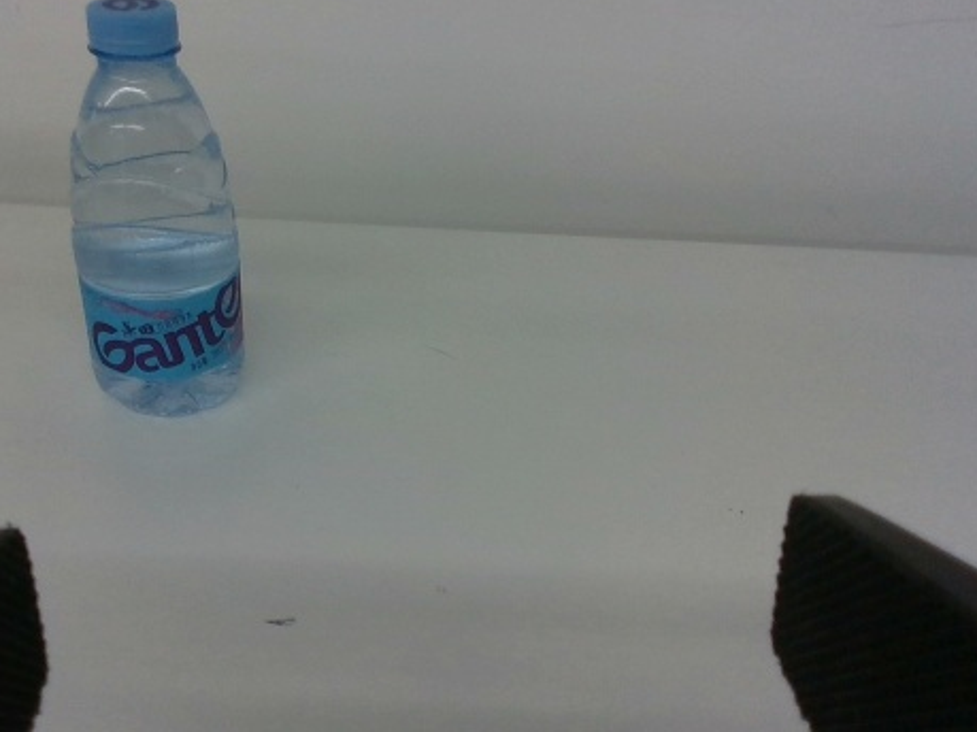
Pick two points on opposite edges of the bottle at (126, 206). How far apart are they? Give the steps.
Real size ≈ 6.0 cm
Endpoints: (72, 211), (227, 199)
Size in pixels = sqrt((227 - 72)^2 + (211 - 199)^2) = 155 px
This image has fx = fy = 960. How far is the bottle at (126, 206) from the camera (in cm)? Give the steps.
Distance from the camera = focal length * real size / size in pixels = 960 * 6.0 / 155 = 37.2 cm
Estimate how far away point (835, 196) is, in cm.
64.1
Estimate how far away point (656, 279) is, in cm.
55.2
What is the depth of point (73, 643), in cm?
31.0
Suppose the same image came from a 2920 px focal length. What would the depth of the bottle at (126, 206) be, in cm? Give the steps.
Distance from the camera = focal length * real size / size in pixels = 2920 * 6.0 / 155 = 113.0 cm
